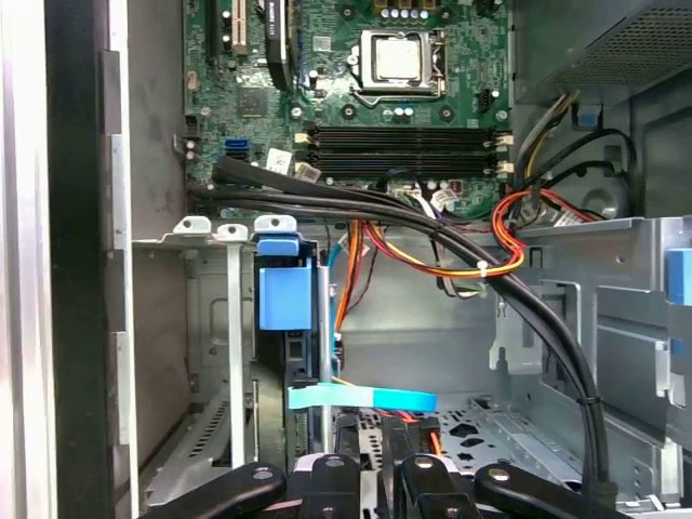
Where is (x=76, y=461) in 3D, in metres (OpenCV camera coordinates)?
(-0.101, 0.073, 0.157)

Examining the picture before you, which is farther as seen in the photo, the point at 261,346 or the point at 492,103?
the point at 492,103

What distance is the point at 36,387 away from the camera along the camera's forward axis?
1.057ft

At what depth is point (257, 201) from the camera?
0.818 ft

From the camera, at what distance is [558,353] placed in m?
0.223

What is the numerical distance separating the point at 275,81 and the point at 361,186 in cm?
9.3

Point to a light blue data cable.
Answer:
(362, 399)

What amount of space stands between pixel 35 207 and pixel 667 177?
470 millimetres

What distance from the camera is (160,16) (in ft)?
0.864

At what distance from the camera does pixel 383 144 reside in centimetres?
31.5

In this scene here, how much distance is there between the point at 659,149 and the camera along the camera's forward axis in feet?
1.039

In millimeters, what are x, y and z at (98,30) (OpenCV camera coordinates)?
(-92, -87, 157)

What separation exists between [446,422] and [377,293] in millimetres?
108

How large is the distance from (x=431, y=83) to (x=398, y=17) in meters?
0.056

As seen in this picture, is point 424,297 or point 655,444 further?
point 424,297

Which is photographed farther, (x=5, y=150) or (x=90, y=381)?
(x=5, y=150)

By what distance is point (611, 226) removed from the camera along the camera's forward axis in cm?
21.1

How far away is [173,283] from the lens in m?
0.293
